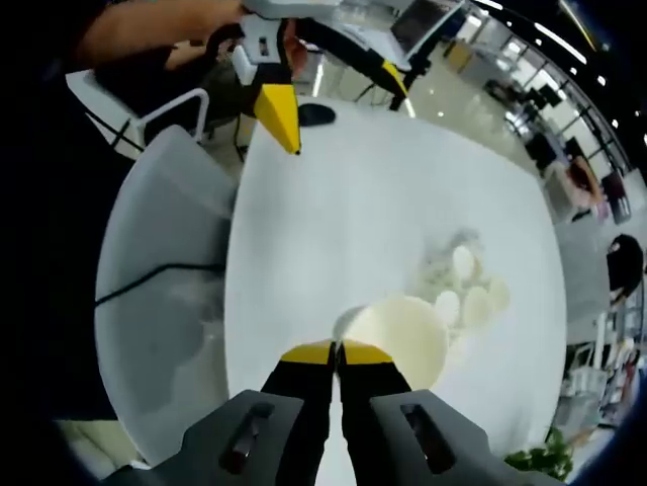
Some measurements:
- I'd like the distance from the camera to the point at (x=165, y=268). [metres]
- About 0.216 m
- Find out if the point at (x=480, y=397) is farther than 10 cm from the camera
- Yes
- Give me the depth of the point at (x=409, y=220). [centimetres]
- About 38.7 cm
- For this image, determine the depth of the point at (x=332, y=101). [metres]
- About 0.455 m
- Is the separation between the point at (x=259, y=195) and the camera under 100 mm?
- No
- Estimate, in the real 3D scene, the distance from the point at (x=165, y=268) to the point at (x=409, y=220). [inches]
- About 16.1 in
